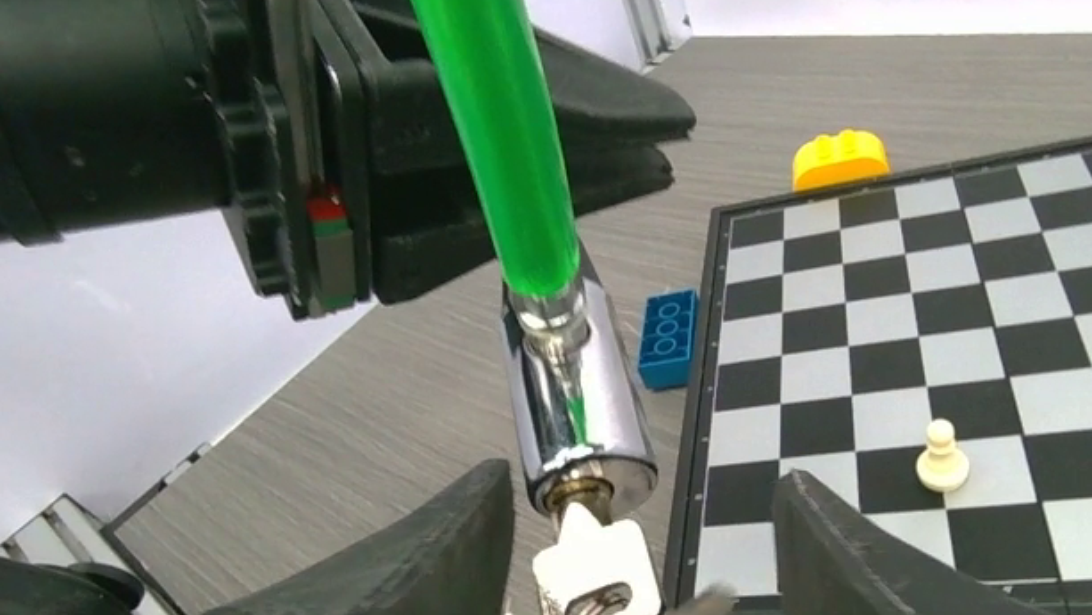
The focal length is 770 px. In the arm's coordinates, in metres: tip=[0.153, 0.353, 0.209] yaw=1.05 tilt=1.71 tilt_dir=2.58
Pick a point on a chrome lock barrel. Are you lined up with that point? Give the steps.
Chrome lock barrel: at (583, 407)
Going straight down, the gripper lands at: (640, 486)
Offset right in the image ≈ 0.002 m
Offset up in the image ≈ -0.012 m (measured in the arm's xy plane; from this camera angle, the point appears above the landing spot)
Image right, in the arm's axes = (cos(yaw), sin(yaw)) = (cos(1.05), sin(1.05)) = (0.498, 0.867)
Image up, in the arm's axes = (-sin(yaw), cos(yaw)) = (-0.867, 0.498)
Move = offset right × image right + offset up × image up = 0.002 × (0.498, 0.867) + (-0.012) × (-0.867, 0.498) = (0.011, -0.004) m
Target = tip + move = (0.153, 0.353) + (0.011, -0.004) = (0.164, 0.349) m
Distance to move = √(0.011² + (-0.004)²) = 0.012 m
Lined up (within 0.02 m)? 0.012 < 0.02, so yes
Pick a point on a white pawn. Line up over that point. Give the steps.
White pawn: at (941, 455)
Going straight down, the gripper lands at: (640, 486)
Offset right in the image ≈ 0.077 m
Offset up in the image ≈ 0.124 m
Image right, in the arm's axes = (cos(yaw), sin(yaw)) = (cos(1.05), sin(1.05)) = (0.498, 0.867)
Image up, in the arm's axes = (-sin(yaw), cos(yaw)) = (-0.867, 0.498)
Move = offset right × image right + offset up × image up = 0.077 × (0.498, 0.867) + 0.124 × (-0.867, 0.498) = (-0.069, 0.129) m
Target = tip + move = (0.153, 0.353) + (-0.069, 0.129) = (0.084, 0.482) m
Distance to move = √((-0.069)² + 0.129²) = 0.146 m
Lined up to begin with (within 0.02 m)? 0.146 ≥ 0.02, so no
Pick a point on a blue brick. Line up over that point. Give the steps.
Blue brick: at (667, 336)
Going straight down, the gripper lands at: (640, 486)
Offset right in the image ≈ -0.045 m (measured in the arm's xy plane; from this camera angle, the point appears right of the landing spot)
Offset up in the image ≈ 0.262 m
Image right, in the arm's axes = (cos(yaw), sin(yaw)) = (cos(1.05), sin(1.05)) = (0.498, 0.867)
Image up, in the arm's axes = (-sin(yaw), cos(yaw)) = (-0.867, 0.498)
Move = offset right × image right + offset up × image up = -0.045 × (0.498, 0.867) + 0.262 × (-0.867, 0.498) = (-0.250, 0.091) m
Target = tip + move = (0.153, 0.353) + (-0.250, 0.091) = (-0.097, 0.444) m
Distance to move = √((-0.250)² + 0.091²) = 0.266 m
Lined up to begin with (within 0.02 m)? 0.266 ≥ 0.02, so no
